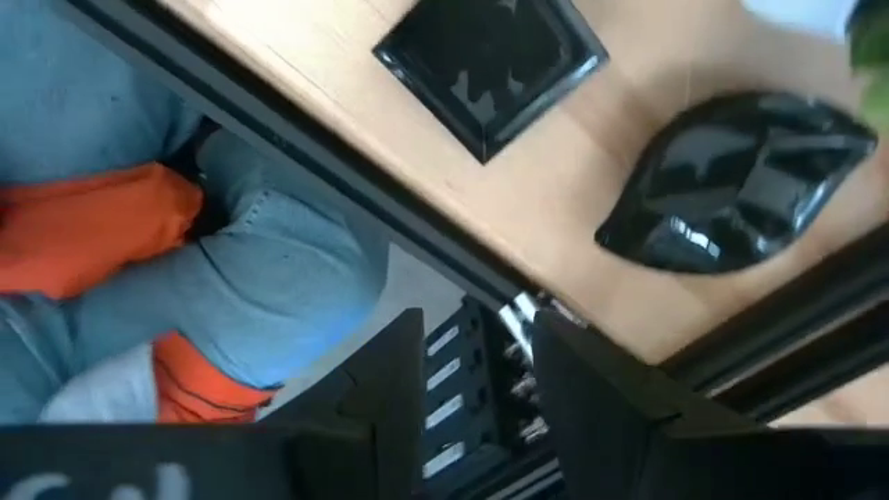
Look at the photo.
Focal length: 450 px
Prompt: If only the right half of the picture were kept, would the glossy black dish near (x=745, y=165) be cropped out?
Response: No.

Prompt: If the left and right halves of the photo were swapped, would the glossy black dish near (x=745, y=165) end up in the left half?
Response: Yes.

